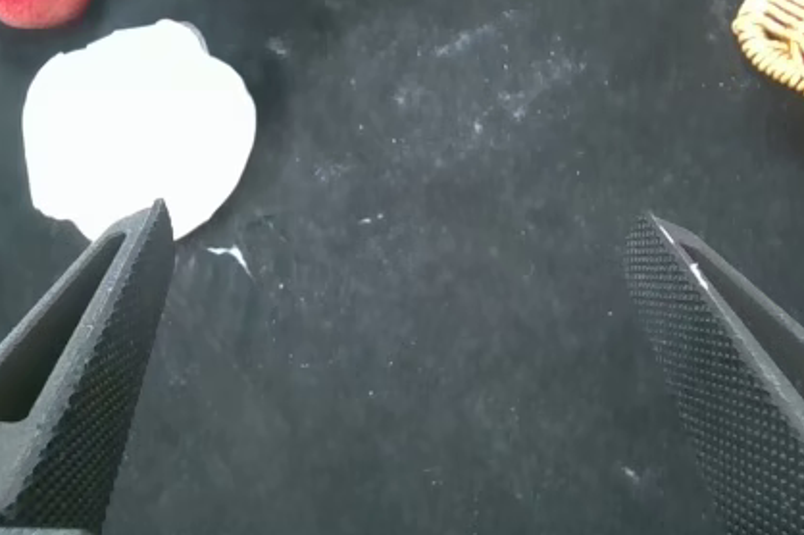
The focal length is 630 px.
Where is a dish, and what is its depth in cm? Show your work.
Location: (141, 126)
Edge pixels: (24, 132), (254, 127)
Size in pixels = √((254 - 24)² + (132 - 127)²) = 230 px
Actual size ≈ 10.5 cm
Distance from the camera = focal length · actual size / size in pixels = 630 · 10.5 / 230 = 28.8 cm
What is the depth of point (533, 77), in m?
0.255
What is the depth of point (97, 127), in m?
0.274
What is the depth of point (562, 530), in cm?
20.2
